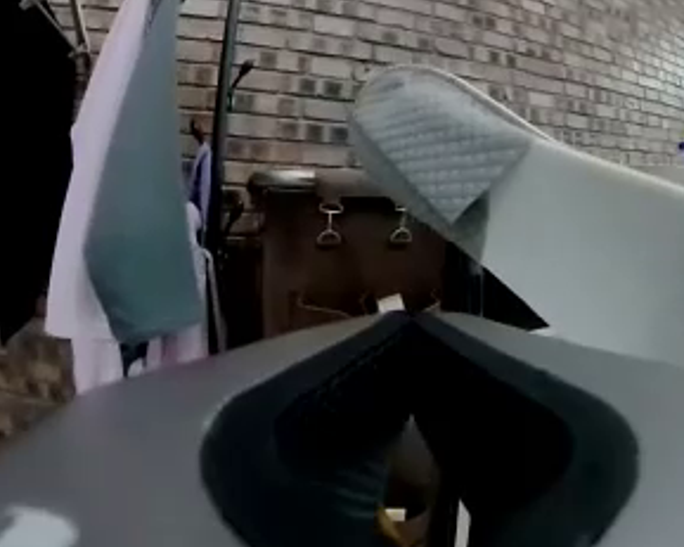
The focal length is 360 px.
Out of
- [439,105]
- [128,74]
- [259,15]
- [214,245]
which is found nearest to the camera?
[439,105]

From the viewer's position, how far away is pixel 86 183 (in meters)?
0.401

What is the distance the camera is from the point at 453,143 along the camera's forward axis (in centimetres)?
19.9

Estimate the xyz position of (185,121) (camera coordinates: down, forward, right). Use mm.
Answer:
(-343, 812, -397)

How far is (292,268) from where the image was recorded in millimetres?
530

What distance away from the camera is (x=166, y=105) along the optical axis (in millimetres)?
408

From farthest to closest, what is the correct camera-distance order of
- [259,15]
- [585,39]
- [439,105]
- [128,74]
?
[585,39] > [259,15] > [128,74] > [439,105]

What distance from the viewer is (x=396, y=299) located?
19.17 inches

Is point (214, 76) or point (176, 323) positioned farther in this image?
point (214, 76)

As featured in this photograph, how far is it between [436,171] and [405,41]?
877 millimetres

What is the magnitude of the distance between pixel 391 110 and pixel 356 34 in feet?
2.608

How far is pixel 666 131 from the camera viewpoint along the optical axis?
1.165 metres

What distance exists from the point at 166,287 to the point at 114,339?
0.334 ft

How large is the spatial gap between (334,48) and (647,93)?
144.3 centimetres

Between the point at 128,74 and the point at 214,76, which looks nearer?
the point at 128,74

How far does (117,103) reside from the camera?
391mm

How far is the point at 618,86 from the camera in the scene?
105.1 cm

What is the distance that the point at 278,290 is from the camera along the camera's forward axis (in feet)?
1.779

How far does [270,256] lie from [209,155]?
0.243 metres

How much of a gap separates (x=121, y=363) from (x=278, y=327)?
0.279 metres

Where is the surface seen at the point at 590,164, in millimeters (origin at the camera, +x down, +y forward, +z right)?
(-48, 148, 125)

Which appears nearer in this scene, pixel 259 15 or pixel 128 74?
pixel 128 74

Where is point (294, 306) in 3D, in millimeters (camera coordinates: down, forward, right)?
(46, 520, -65)
